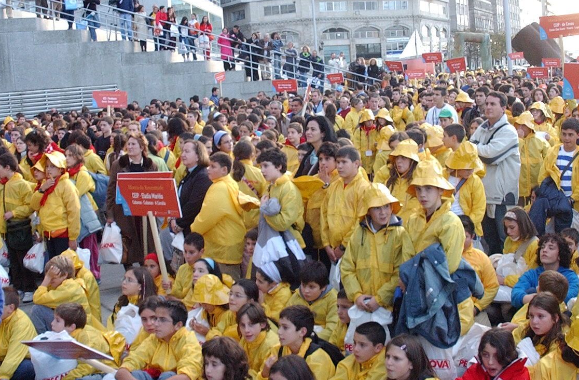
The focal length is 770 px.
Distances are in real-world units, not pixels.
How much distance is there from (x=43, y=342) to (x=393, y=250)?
2.57 meters

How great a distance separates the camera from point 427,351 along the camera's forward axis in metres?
5.76

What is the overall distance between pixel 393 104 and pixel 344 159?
997 cm

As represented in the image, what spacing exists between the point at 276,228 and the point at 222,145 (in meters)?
2.58

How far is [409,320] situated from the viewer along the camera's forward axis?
5.52 metres

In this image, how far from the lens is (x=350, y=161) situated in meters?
6.76

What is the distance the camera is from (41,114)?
700 inches

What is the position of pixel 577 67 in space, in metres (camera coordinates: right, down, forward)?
(3.36, -1.43, 8.98)

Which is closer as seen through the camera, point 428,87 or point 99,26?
point 428,87

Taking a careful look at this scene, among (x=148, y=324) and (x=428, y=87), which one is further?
(x=428, y=87)

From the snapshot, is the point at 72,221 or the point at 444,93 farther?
the point at 444,93

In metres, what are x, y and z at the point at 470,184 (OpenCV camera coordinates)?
(1.84, -0.06, 7.88)

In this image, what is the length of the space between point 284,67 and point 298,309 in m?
25.0

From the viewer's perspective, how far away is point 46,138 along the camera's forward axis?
31.4 ft

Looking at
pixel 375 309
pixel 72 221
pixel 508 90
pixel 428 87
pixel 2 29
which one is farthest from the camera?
pixel 2 29

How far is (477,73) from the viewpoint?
34942mm

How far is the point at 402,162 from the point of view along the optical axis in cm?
684

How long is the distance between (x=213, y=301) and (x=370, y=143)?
652cm

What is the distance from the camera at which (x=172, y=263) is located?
8.18 metres

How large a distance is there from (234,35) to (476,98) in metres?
17.0

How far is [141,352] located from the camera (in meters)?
5.93

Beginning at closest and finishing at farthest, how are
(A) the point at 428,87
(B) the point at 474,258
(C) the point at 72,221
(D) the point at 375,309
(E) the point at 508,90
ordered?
(D) the point at 375,309, (B) the point at 474,258, (C) the point at 72,221, (E) the point at 508,90, (A) the point at 428,87

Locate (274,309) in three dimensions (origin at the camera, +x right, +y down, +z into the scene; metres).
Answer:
(-0.13, 1.03, 6.74)
